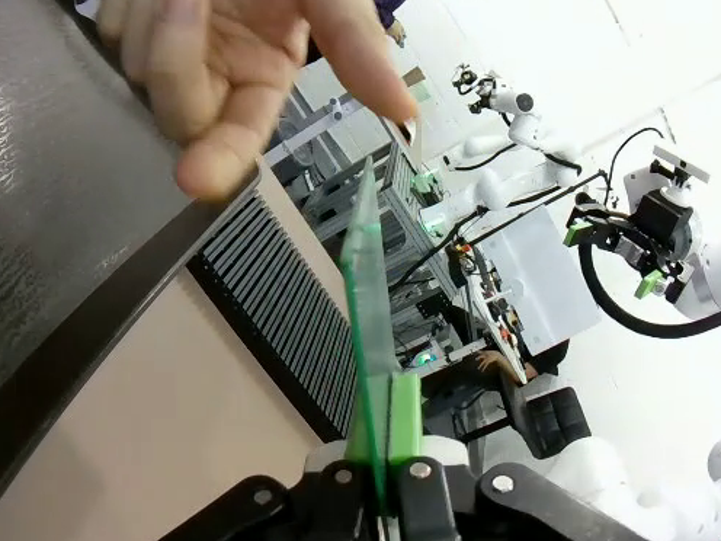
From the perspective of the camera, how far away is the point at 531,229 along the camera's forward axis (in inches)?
96.97

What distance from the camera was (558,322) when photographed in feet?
7.59

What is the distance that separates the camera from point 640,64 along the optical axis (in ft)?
11.69

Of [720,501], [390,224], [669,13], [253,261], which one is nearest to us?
[253,261]

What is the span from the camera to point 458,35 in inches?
142.91

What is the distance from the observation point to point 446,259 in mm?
2482

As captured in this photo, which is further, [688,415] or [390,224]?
[688,415]

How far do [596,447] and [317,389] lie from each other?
464 mm

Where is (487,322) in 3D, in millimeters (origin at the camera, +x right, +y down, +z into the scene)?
(599, 243, 2428)

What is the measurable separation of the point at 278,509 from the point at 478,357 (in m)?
3.04

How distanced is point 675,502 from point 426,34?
366.4 centimetres

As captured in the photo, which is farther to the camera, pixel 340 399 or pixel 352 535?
pixel 340 399

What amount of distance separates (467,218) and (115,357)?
2.08 metres

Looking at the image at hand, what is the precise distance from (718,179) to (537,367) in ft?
9.21

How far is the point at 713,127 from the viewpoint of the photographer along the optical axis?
11.985ft

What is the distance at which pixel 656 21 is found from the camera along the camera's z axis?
3368mm

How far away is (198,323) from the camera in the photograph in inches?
17.64

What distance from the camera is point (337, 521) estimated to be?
0.09 meters

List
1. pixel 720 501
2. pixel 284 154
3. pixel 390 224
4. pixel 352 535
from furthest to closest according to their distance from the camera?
pixel 390 224 > pixel 284 154 > pixel 720 501 > pixel 352 535

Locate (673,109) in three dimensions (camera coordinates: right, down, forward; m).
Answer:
(2.585, -1.302, 3.667)

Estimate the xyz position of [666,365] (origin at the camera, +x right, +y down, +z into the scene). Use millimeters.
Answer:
(2378, 740, 3579)

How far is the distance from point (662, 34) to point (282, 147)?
129.99 inches
